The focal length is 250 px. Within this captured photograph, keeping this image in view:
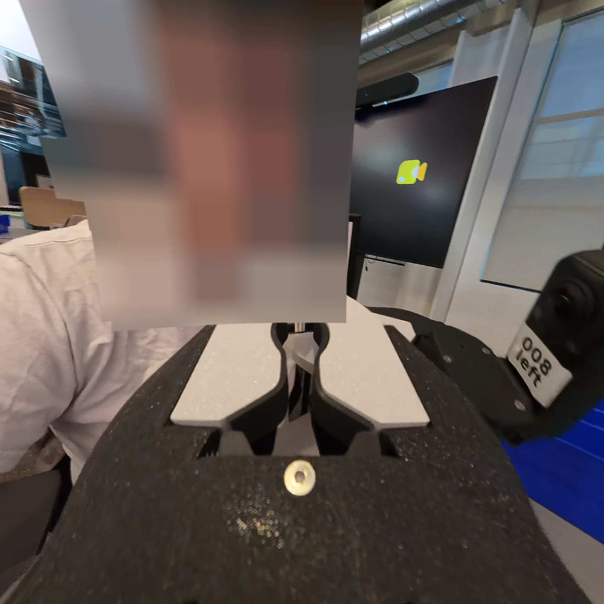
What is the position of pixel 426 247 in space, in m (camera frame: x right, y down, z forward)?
(0.758, -0.330, 1.539)

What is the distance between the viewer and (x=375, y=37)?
2.206 m

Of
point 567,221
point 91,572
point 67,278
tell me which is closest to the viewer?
point 91,572

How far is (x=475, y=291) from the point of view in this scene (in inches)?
97.68

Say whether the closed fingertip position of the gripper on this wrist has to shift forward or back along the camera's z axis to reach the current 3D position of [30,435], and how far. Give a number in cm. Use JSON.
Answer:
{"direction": "forward", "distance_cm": 7.2}

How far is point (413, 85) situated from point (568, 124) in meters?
1.592

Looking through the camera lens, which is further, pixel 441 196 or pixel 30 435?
pixel 441 196

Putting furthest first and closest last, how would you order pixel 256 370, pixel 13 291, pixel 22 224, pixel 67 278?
1. pixel 22 224
2. pixel 67 278
3. pixel 13 291
4. pixel 256 370

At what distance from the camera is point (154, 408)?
6.5 cm

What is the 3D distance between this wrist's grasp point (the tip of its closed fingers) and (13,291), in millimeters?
251

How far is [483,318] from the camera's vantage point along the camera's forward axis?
245.8 centimetres

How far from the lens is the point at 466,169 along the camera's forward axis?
1360 millimetres

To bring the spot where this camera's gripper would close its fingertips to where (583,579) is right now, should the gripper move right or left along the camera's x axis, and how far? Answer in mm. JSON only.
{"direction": "right", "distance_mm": 280}

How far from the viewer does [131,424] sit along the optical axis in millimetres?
61

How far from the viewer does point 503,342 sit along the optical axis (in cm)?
236.2

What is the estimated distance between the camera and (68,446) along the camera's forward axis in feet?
1.007

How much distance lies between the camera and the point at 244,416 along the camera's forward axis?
6.4 cm

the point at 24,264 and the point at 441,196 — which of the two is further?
the point at 441,196

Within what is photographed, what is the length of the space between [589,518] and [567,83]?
10.227ft

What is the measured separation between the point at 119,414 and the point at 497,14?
11.003ft

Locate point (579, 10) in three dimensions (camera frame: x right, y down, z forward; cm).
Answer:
(201.7, -211.5, 183.9)

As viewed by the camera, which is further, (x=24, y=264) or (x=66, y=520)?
(x=24, y=264)

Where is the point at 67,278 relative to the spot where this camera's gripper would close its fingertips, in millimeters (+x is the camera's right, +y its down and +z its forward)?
(-222, -12, 98)

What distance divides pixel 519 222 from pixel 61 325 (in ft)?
9.986

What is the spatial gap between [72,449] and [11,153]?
4.513 meters

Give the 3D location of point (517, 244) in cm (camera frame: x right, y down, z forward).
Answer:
(193.2, -51.9, 227.7)

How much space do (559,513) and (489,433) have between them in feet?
1.422
